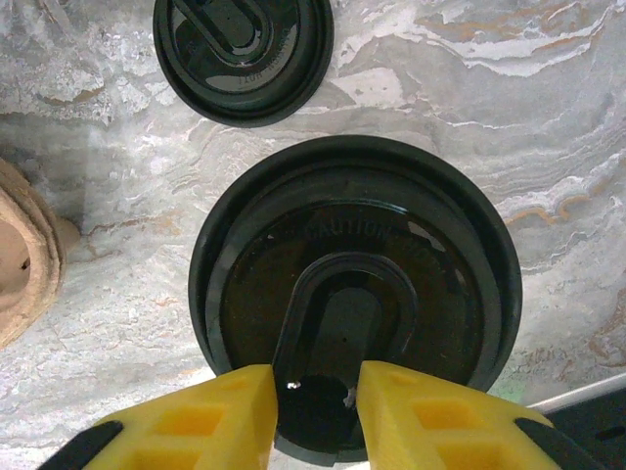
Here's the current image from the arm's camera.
**From where this photo was taken, how far away is point (352, 159)?**
About 9.9cm from the camera.

**What's the depth of point (384, 430) in this frame?**
Roughly 7.0cm.

**Point (40, 281) is less than 40cm from camera, true? True or false?**
true

**Which is at a greater distance from the camera, point (484, 26) or point (532, 386)?**
Point (532, 386) is the more distant one.

**Tell me how far into the scene point (551, 352) sits, measured from the camera.**
Looks like 21.5cm.

